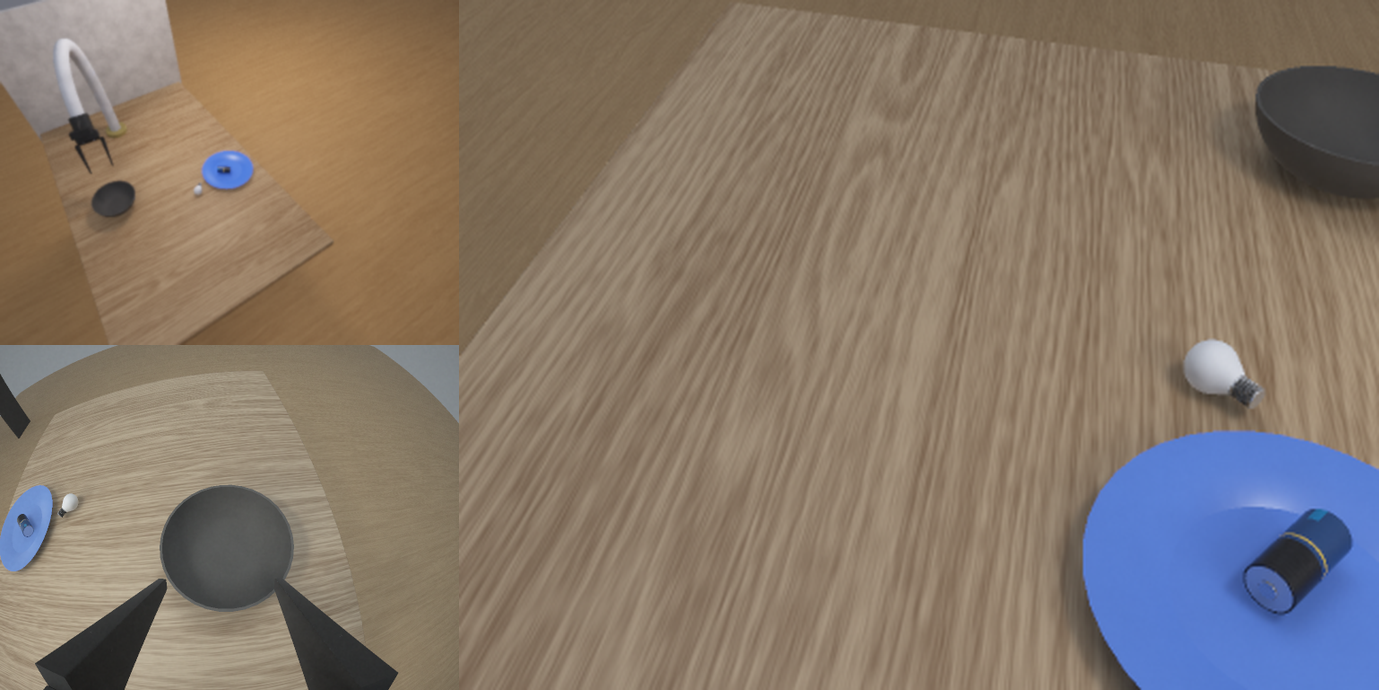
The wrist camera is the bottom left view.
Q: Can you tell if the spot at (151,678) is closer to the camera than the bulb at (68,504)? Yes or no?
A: yes
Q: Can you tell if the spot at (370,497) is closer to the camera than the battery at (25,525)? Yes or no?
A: no
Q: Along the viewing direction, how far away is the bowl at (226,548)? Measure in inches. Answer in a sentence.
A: The distance between the lens and the bowl at (226,548) is 10.9in.
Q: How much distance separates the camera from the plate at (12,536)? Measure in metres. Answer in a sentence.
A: The camera is separated from the plate at (12,536) by 0.285m.
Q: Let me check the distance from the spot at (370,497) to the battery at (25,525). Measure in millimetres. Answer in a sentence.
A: The vector from the spot at (370,497) to the battery at (25,525) has a length of 1532mm.
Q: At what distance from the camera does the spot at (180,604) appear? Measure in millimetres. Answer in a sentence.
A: The camera sees the spot at (180,604) at a depth of 248mm.
